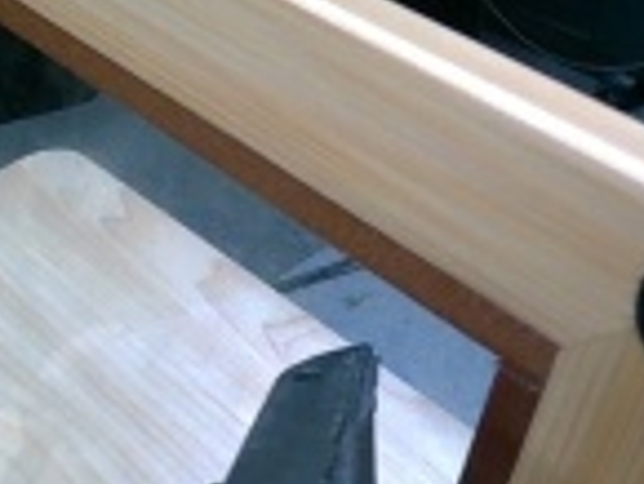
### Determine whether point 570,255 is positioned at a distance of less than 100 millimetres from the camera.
yes

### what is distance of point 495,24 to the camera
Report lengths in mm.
1590

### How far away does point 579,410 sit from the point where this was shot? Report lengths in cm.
7.2

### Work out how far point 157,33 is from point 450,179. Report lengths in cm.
3.5

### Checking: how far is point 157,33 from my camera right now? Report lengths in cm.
9.6

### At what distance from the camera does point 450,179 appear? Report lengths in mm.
75

